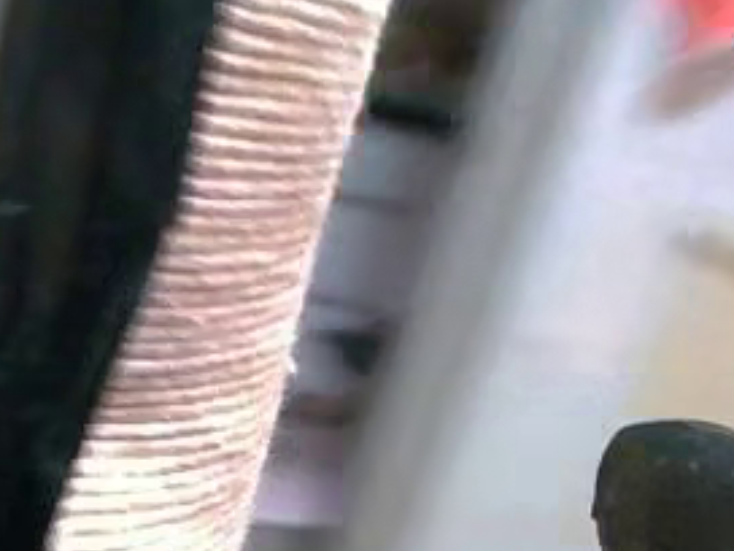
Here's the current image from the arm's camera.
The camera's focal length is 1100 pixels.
I want to know how far the surface at x=114, y=155 is from the camera. Report lengths in mm. Roughly is fine. Spell it out. Answer: seventy-seven millimetres
I'm checking: the surface at x=317, y=58 further than 63 millimetres from the camera? Write 1 for yes and 0 for no. Answer: 1
Judge whether the surface at x=147, y=392 lies more than 100 millimetres away from the camera. Write 1 for yes and 0 for no. Answer: 0
how far away is the surface at x=79, y=187 from the camera in this shot
Report lengths in mm. Roughly is fine. Spell it out. Answer: seventy-eight millimetres
Taking depth into account, what's the distance between the surface at x=165, y=93 and the surface at x=79, y=187 in mm? Roughly is fine. Spell it out. Answer: nine millimetres
How far is the surface at x=122, y=17 away from the surface at x=147, y=392 in mm? Roughly is fine. Spell it out. Answer: twenty-eight millimetres
How far back from the lens is the surface at x=179, y=149 in mm? Roughly is fine. Spell it out. Answer: seventy-seven millimetres
Where along the depth axis is the surface at x=165, y=93, counting from the camera in mm? Roughly is fine. Spell it out. Answer: seventy-six millimetres
